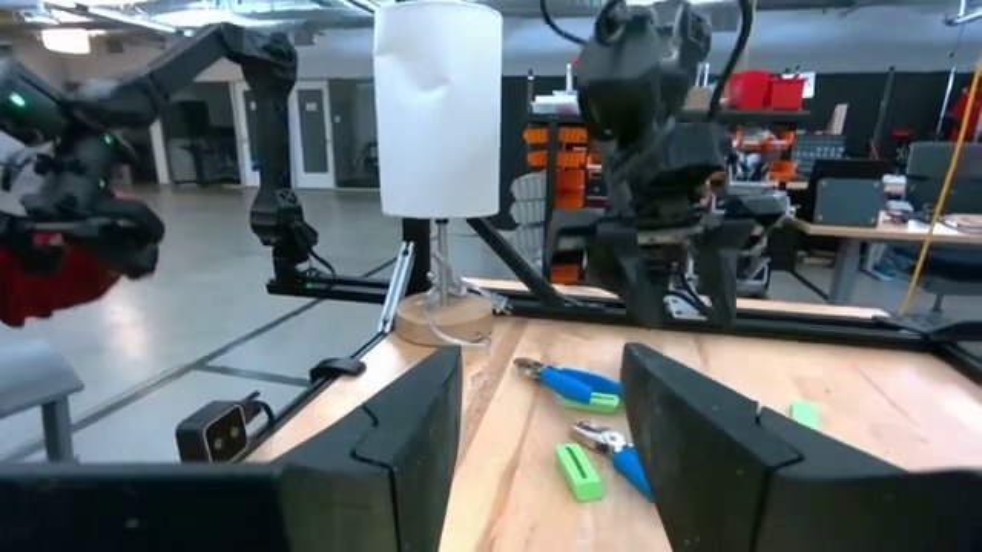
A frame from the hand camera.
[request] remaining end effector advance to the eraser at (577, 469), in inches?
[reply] Looks like 8.9 inches.
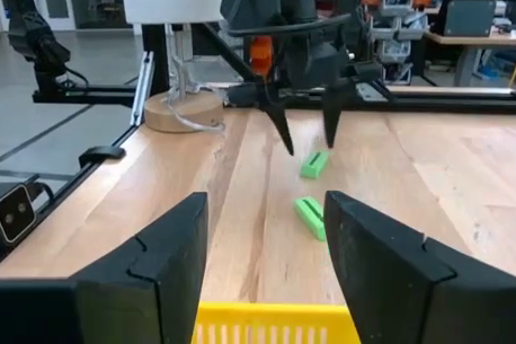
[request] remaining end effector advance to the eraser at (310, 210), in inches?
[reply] Looks like 9.0 inches.
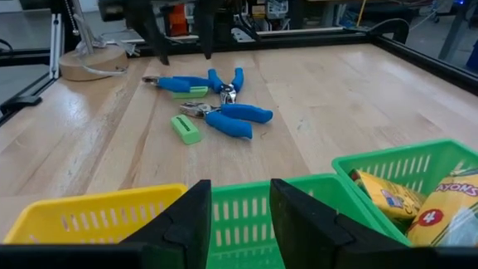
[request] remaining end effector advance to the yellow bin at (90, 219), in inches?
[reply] Looks like 2.5 inches.
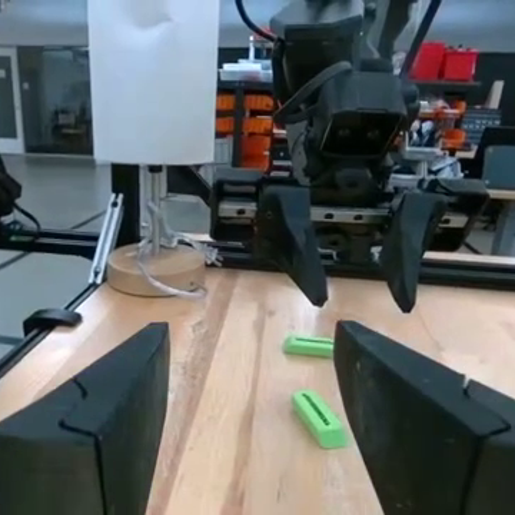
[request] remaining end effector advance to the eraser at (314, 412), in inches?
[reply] Looks like 8.1 inches.
